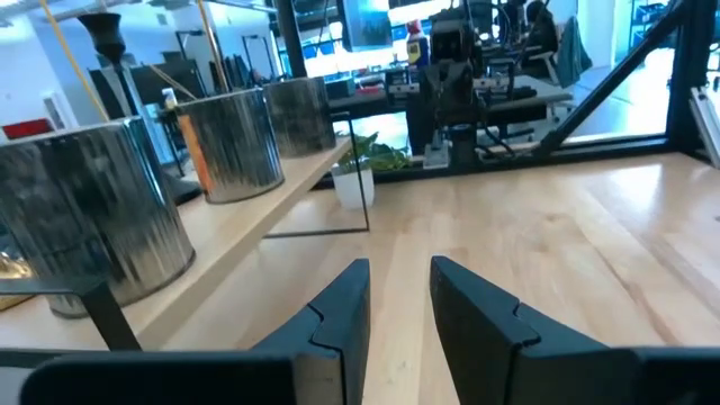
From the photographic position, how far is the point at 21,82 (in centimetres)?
504.0

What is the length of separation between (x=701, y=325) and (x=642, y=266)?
3.45 inches

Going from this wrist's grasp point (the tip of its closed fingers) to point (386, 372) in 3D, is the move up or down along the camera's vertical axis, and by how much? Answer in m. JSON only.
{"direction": "down", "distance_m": 0.121}

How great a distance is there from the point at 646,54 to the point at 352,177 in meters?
0.521

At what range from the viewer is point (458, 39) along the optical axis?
520 mm

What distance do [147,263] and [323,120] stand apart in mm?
291

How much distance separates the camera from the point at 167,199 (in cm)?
20.8

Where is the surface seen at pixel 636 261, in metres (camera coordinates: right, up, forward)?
(0.286, -0.058, 0.378)

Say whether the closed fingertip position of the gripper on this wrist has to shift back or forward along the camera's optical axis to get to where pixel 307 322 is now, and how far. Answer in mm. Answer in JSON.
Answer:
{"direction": "back", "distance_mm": 42}

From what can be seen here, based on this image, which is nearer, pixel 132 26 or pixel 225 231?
pixel 225 231

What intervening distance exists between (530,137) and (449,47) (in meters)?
0.350

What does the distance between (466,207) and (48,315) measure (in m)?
0.511

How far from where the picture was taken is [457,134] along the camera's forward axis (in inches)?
28.28

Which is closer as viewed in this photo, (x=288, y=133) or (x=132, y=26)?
(x=288, y=133)

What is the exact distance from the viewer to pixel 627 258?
0.386 metres

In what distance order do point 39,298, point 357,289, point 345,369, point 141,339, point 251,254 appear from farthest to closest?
point 251,254 > point 39,298 > point 141,339 > point 357,289 > point 345,369

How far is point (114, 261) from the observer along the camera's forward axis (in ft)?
0.594

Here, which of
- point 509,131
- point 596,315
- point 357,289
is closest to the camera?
point 357,289

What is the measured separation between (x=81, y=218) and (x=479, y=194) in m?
0.556

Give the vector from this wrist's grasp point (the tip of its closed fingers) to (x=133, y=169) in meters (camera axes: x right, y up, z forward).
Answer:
(-0.128, 0.038, 0.076)

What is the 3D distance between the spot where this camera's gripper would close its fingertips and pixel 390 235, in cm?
42.8

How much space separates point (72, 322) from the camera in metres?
0.187

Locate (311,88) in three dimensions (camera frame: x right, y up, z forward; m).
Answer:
(-0.060, 0.137, 0.422)

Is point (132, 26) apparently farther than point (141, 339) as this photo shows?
Yes

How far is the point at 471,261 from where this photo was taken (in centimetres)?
43.5

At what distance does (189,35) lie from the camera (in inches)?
200.78

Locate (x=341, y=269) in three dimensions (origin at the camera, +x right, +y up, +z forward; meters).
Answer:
(-0.028, -0.082, 0.476)
